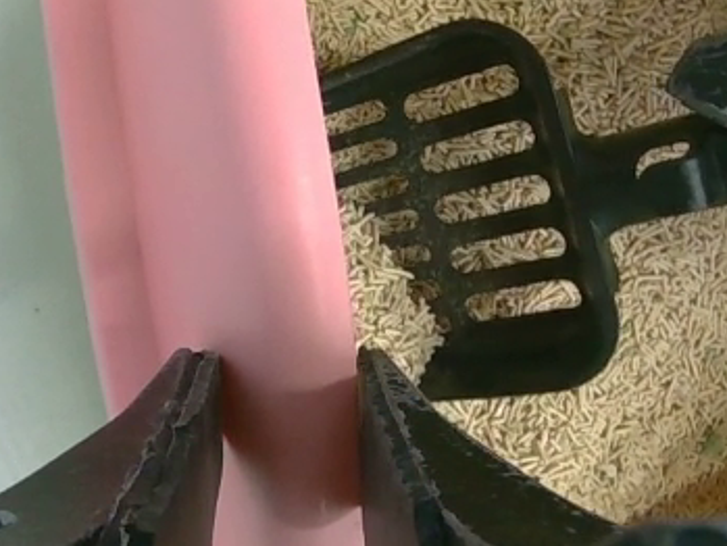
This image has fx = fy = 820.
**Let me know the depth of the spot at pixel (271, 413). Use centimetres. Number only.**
12.6

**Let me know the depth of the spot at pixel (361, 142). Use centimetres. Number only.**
23.7

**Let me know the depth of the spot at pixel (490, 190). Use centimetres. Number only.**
22.8

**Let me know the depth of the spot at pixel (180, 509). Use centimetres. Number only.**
8.5

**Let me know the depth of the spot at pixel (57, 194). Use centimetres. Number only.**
23.5

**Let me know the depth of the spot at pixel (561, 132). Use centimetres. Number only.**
20.6

